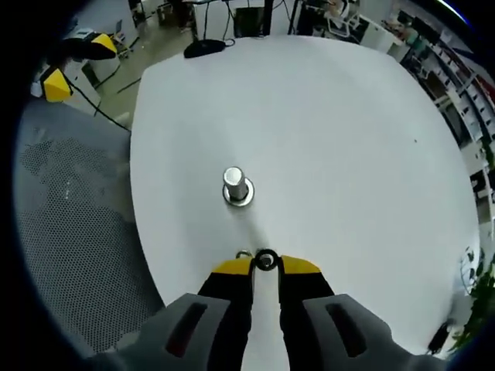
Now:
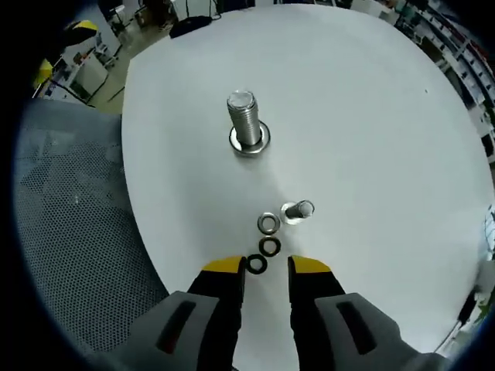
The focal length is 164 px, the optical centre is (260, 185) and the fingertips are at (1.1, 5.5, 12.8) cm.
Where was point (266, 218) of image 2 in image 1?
[244, 255]
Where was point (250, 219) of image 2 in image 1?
[233, 254]
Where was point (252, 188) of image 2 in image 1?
[237, 233]
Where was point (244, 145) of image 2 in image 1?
[233, 198]
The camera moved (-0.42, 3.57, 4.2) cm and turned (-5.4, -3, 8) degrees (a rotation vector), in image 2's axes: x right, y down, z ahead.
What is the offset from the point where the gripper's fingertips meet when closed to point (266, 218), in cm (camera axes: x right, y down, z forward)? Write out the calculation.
Match in image 1: (244, 255)
Lens distortion: too large to triangulate
Depth by eye ≈ 14.0 cm
Right of the camera = (x - centre x) × depth / focal length = (266 - 260) × 14.0 / 164 = 0.5 cm
Down from the camera = (y - centre y) × depth / focal length = (218 - 185) × 14.0 / 164 = 2.8 cm
From the fingertips = (right, down, depth) - fingertips = (0.5, 2.8, 14.0) - (1.1, 5.5, 12.8) = (-0.6, -2.7, 1.2) cm
Between the fingers? no
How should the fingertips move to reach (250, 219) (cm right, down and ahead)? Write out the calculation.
Match in image 1: (233, 254)
Lens distortion: too large to triangulate
Depth by eye ≈ 14.1 cm
Right of the camera = (x - centre x) × depth / focal length = (250 - 260) × 14.1 / 164 = -0.9 cm
Down from the camera = (y - centre y) × depth / focal length = (219 - 185) × 14.1 / 164 = 2.9 cm
From the fingertips = (right, down, depth) - fingertips = (-0.9, 2.9, 14.1) - (1.1, 5.5, 12.8) = (-2.0, -2.6, 1.3) cm
Between the fingers? no
